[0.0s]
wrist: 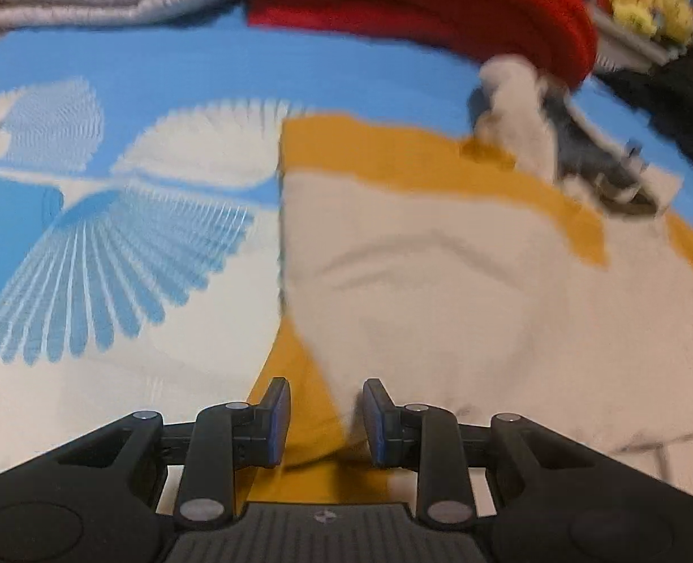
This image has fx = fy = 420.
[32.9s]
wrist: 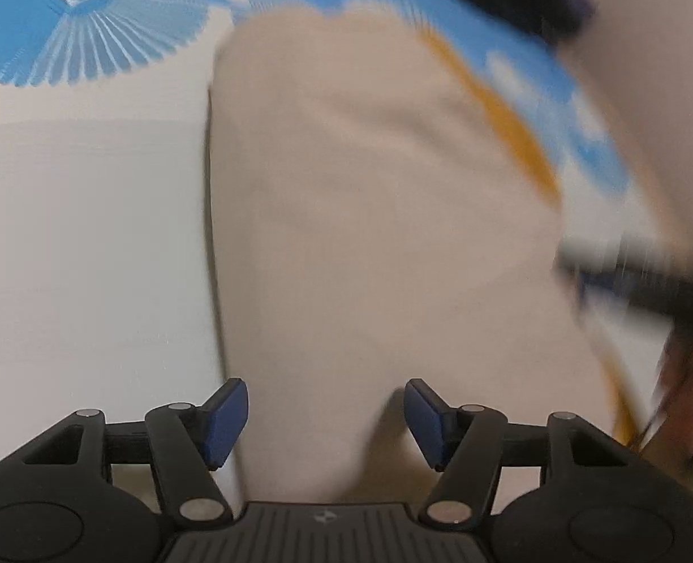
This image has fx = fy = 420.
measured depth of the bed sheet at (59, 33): 22 cm
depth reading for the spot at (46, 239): 16 cm
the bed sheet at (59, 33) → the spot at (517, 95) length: 61 cm
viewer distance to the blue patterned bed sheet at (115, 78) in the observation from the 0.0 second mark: 39 cm
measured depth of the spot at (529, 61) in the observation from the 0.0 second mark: 58 cm
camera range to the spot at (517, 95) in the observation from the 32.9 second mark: 57 cm
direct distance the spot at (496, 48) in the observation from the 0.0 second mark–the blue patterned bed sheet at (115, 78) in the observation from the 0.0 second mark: 56 cm
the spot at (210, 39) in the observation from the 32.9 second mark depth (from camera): 28 cm
